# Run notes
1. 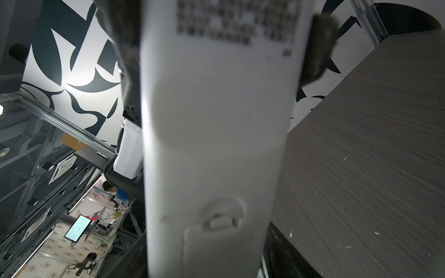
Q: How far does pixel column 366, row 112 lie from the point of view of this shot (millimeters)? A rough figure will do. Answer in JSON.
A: {"result_mm": 452}
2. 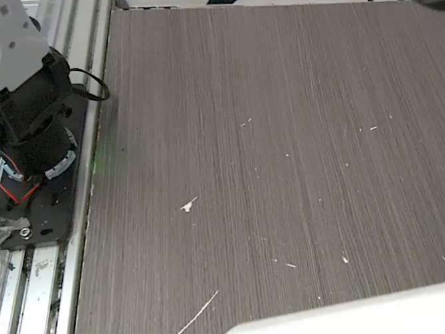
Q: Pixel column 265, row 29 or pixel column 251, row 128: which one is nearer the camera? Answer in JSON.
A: {"result": "pixel column 251, row 128"}
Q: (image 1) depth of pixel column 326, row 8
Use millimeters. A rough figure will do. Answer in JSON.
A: {"result_mm": 554}
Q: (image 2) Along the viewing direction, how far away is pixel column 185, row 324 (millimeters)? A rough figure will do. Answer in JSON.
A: {"result_mm": 451}
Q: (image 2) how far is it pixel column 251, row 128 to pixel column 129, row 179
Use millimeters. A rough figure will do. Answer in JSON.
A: {"result_mm": 149}
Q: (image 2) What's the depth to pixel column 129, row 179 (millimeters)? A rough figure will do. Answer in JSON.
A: {"result_mm": 545}
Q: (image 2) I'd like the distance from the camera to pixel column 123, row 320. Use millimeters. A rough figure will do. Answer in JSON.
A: {"result_mm": 460}
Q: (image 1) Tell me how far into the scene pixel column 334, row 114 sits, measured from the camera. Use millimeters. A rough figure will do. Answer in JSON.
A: {"result_mm": 530}
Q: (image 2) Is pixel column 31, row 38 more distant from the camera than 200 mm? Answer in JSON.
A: {"result": true}
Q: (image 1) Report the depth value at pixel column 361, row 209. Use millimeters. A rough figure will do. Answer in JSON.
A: {"result_mm": 342}
